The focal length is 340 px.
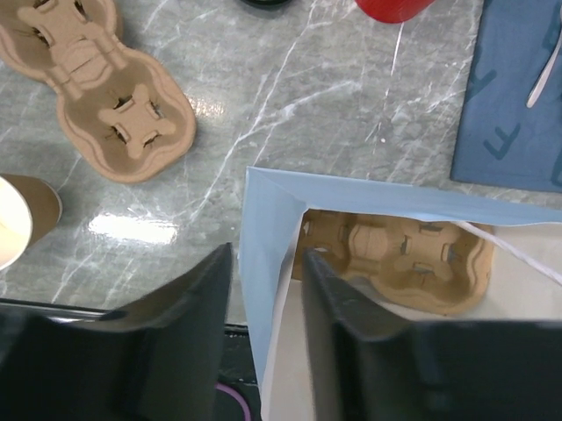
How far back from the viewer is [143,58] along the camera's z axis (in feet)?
0.979

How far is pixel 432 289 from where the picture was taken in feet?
1.088

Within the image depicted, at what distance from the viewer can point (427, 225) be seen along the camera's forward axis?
1.164 ft

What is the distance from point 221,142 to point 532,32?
406 mm

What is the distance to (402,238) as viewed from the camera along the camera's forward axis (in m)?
0.357

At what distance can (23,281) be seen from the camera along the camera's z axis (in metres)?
0.369

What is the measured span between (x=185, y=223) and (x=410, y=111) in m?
0.300

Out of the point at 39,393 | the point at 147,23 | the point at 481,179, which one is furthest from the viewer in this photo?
the point at 481,179

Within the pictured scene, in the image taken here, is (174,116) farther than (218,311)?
Yes

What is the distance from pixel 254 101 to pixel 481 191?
32.0 centimetres

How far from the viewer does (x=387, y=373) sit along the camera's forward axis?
4.0cm

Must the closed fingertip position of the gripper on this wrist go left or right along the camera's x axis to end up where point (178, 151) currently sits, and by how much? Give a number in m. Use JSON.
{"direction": "left", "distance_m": 0.087}

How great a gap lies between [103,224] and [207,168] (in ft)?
0.425

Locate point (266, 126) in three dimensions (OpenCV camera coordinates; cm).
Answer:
(-1.5, -9.7, 38.9)

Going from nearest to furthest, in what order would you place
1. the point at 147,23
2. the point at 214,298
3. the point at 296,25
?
the point at 214,298 < the point at 147,23 < the point at 296,25

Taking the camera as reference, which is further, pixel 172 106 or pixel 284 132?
pixel 284 132

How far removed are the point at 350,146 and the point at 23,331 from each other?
40.3 cm

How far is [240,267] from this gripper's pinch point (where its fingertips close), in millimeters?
255

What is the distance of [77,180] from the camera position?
0.362 meters

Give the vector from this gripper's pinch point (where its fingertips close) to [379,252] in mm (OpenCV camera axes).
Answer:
(104, 21, 189)

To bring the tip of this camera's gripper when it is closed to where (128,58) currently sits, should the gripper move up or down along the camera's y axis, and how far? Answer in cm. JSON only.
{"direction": "up", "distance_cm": 15.3}

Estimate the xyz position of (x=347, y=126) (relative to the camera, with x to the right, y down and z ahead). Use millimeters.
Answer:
(80, -102, 406)

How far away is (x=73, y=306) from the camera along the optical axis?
0.383 m

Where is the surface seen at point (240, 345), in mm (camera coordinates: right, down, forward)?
(-49, 164, 424)

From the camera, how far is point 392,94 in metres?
0.410

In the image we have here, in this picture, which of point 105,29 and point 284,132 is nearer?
point 105,29

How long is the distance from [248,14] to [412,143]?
0.242m
